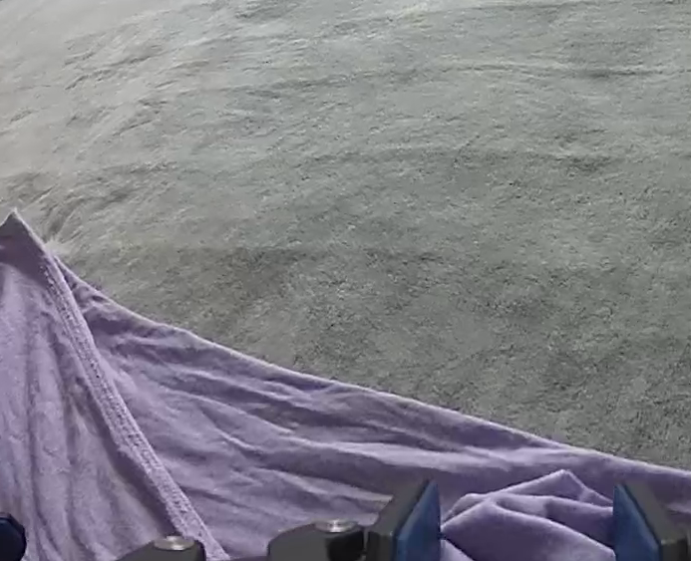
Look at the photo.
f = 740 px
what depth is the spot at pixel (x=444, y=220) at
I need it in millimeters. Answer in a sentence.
The estimated depth of the spot at pixel (x=444, y=220) from the camera is 250 mm.

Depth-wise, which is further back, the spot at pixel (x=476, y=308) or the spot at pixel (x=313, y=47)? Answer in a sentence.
Of the spot at pixel (x=476, y=308) and the spot at pixel (x=313, y=47), the more distant from the viewpoint is the spot at pixel (x=313, y=47).

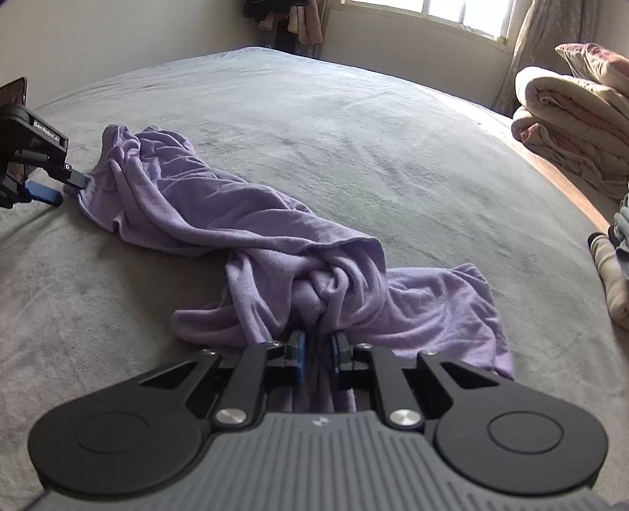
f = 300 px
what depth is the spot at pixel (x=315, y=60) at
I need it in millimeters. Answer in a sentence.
The estimated depth of the spot at pixel (x=315, y=60) from the camera is 1284 mm.

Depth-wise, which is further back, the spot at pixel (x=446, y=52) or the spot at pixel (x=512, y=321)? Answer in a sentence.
Of the spot at pixel (x=446, y=52) and the spot at pixel (x=512, y=321), the more distant from the viewpoint is the spot at pixel (x=446, y=52).

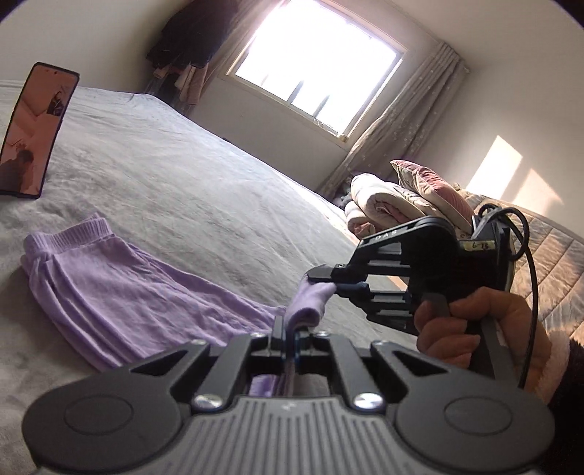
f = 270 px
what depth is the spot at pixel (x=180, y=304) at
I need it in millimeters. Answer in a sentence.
The estimated depth of the spot at pixel (x=180, y=304) from the camera is 253 mm.

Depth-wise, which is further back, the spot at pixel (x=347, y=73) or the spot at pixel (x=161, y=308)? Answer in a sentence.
Of the spot at pixel (x=347, y=73) and the spot at pixel (x=161, y=308), the more distant from the viewpoint is the spot at pixel (x=347, y=73).

